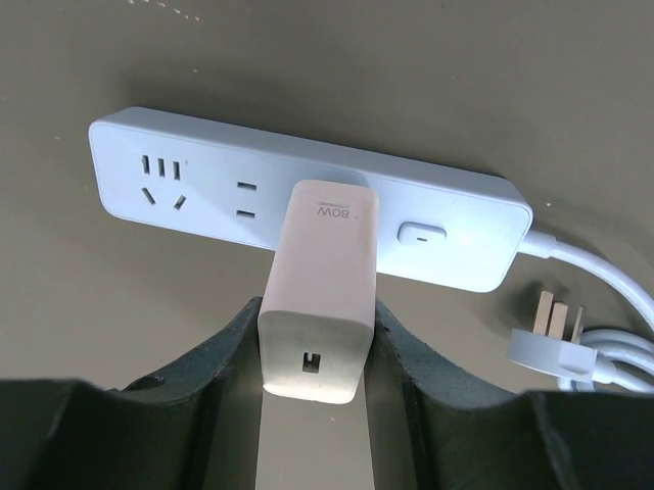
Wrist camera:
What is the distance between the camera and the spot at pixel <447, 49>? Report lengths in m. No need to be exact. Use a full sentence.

Measured from the camera, the spot at pixel <447, 49> is 0.14 m away.

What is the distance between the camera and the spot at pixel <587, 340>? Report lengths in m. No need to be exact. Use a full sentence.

Measured from the camera, the spot at pixel <587, 340> is 0.20 m away.

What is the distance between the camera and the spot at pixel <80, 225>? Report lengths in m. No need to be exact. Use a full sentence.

Measured from the camera, the spot at pixel <80, 225> is 0.20 m away.

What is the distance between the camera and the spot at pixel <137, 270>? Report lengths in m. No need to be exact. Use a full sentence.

Measured from the camera, the spot at pixel <137, 270> is 0.22 m away.

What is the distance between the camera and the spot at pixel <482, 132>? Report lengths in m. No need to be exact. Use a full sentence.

Measured from the camera, the spot at pixel <482, 132> is 0.15 m away.

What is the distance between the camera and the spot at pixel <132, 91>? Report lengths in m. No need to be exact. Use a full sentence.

Measured from the camera, the spot at pixel <132, 91> is 0.16 m away.

